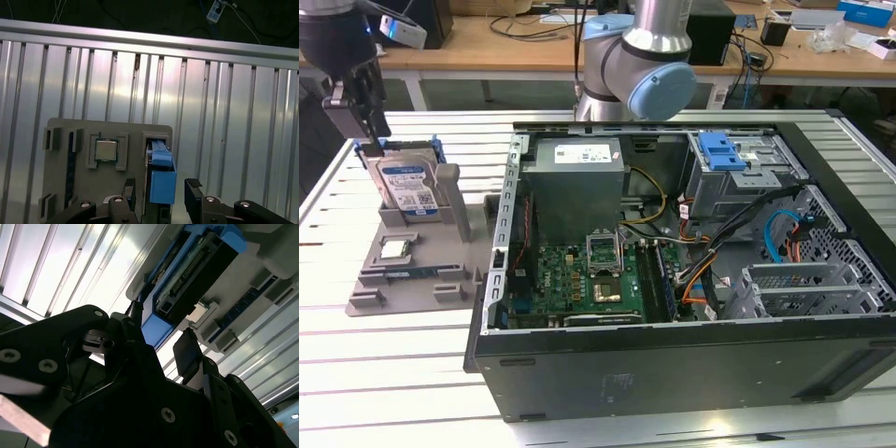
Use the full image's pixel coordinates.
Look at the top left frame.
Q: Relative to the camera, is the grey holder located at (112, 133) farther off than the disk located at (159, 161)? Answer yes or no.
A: Yes.
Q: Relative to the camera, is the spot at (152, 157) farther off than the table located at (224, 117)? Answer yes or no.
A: No.
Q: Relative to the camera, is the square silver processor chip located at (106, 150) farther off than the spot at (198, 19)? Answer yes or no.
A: No.
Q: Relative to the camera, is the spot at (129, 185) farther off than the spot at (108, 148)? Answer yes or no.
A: No.
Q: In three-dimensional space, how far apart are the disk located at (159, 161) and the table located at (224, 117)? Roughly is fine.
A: 21cm.
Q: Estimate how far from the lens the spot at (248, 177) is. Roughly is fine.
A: 31cm.
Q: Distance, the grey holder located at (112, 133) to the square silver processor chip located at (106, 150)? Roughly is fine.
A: 3cm.
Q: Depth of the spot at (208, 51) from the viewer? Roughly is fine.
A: 33cm.
